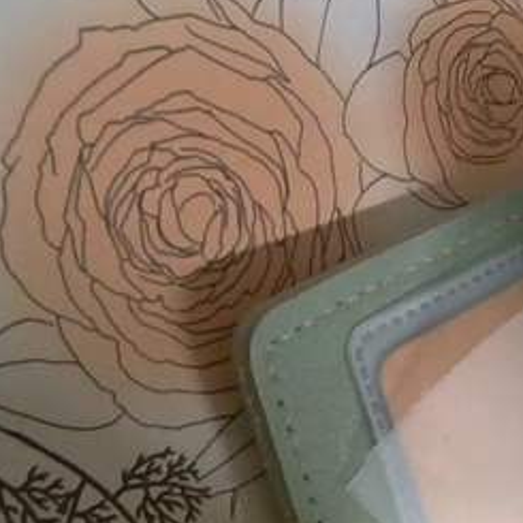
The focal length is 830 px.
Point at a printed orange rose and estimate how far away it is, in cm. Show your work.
Location: (184, 169)
Endpoints: (65, 343), (289, 41)
Size in the image = √((289 − 65)² + (343 − 41)²) = 376 px
Actual size ≈ 3.9 cm
Depth = focal length × actual size ÷ size in the image = 830 × 3.9 ÷ 376 = 8.6 cm
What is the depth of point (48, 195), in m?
0.08
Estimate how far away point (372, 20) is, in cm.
9.4
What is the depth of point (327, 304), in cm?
8.7
